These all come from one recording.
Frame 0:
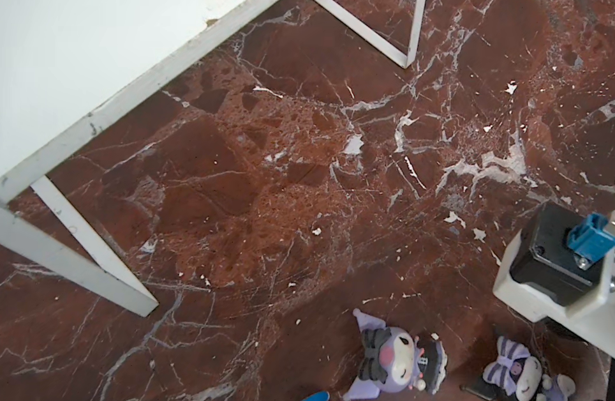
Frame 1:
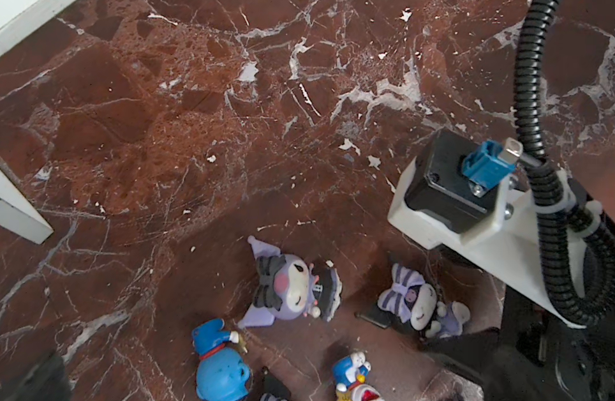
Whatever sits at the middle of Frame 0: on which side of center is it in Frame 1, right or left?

left

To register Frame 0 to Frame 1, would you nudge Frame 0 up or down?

up

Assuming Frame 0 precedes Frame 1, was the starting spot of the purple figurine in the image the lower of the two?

yes

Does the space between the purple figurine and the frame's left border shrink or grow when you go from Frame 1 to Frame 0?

grow

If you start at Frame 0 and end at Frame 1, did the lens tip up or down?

down

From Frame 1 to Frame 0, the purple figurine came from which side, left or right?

left

